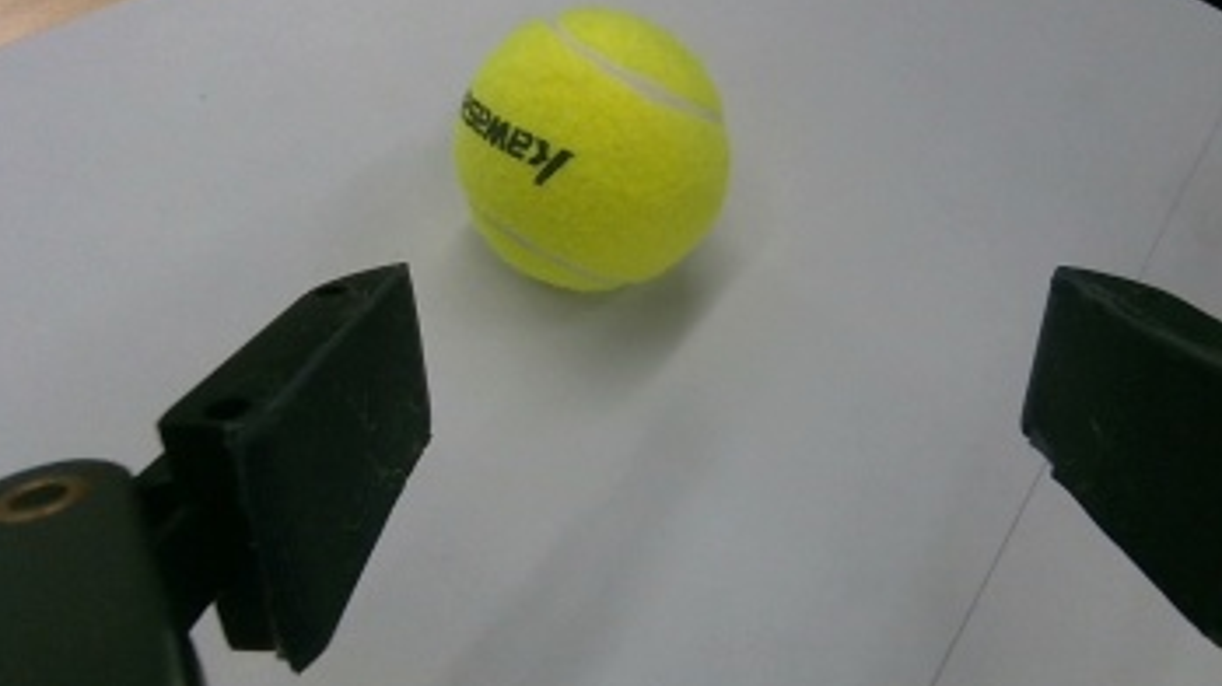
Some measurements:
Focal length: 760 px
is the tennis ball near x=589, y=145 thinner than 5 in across Yes.
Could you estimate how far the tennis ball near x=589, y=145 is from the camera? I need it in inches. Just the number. 6.2
